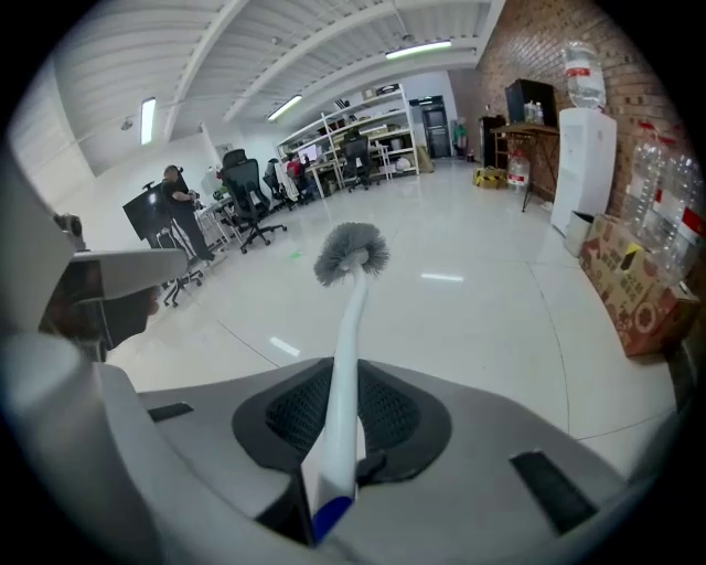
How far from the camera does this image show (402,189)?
2.390 meters

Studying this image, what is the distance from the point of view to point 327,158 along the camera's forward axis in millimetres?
3727

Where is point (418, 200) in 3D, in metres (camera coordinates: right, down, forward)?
(0.805, -0.877, 1.743)

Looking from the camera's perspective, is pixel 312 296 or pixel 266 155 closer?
pixel 312 296

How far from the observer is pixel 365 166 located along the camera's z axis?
2737 millimetres

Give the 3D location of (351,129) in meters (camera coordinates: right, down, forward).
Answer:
(0.057, -3.426, 3.146)

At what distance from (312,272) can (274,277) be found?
1.093 feet

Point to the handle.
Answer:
[343, 354]

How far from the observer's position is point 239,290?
3.829ft

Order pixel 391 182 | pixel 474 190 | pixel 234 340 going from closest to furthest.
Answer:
pixel 234 340
pixel 474 190
pixel 391 182

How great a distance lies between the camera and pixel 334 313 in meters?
0.729

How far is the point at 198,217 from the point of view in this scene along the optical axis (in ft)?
6.465

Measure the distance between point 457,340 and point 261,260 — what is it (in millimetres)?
1654

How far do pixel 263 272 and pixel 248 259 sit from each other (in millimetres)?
567

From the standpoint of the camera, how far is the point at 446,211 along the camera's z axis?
1322 millimetres

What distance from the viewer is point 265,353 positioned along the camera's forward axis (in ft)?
2.101

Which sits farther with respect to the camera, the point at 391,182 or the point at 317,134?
the point at 317,134

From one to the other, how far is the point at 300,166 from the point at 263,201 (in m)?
1.991
